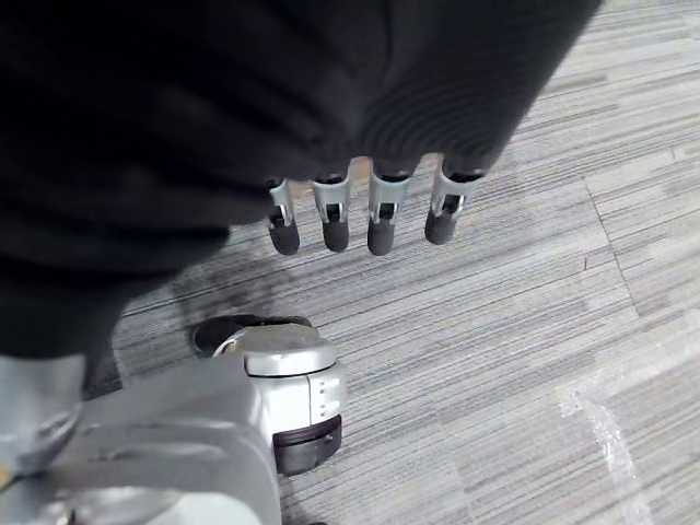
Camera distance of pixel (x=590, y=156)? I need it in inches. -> Its depth is about 27.3 inches.
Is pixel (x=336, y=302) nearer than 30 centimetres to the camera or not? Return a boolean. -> False
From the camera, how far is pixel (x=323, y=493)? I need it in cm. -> Its depth is about 56.6 centimetres.
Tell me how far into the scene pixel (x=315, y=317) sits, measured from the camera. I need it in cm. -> About 58.6 centimetres.
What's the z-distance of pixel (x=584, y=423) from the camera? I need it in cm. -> Estimated at 64.1 centimetres.
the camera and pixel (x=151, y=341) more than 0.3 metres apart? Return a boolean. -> True
